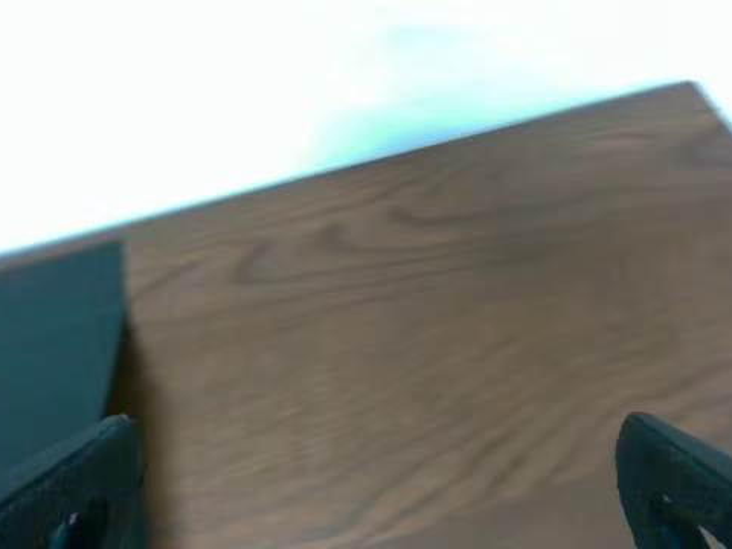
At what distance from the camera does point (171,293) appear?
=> The depth is 48.1 centimeters.
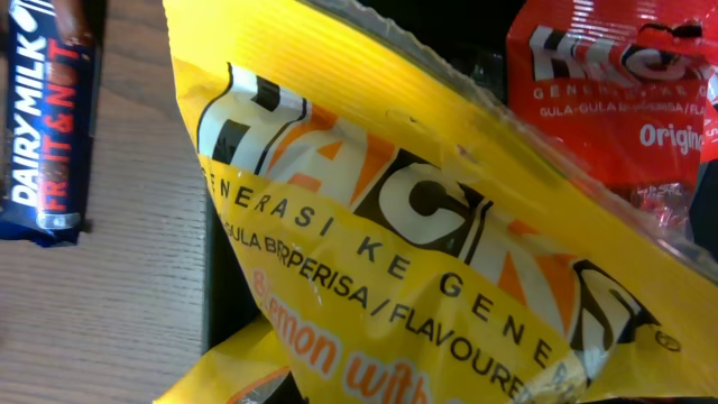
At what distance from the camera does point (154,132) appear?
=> The depth is 16.7 centimeters.
